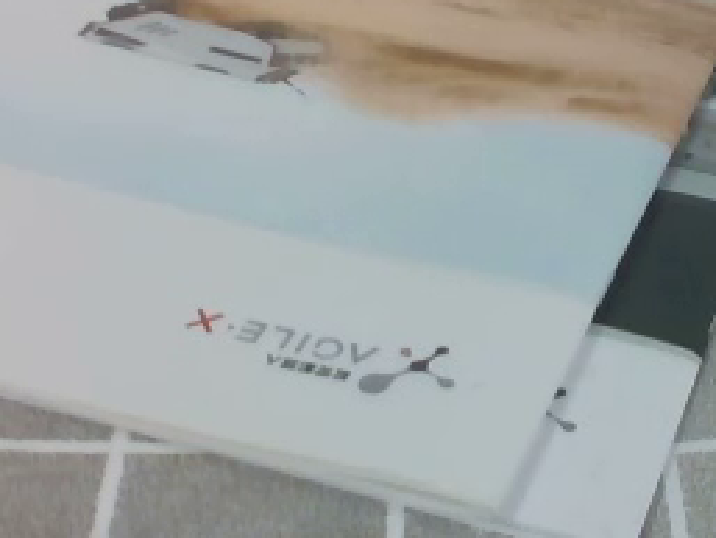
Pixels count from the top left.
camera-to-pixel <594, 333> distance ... 12.1 in
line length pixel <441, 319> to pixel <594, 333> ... 1.1 in
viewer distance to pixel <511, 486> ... 10.9 in
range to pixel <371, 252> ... 12.9 in
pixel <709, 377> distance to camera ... 11.8 in
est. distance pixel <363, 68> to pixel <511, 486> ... 5.2 in
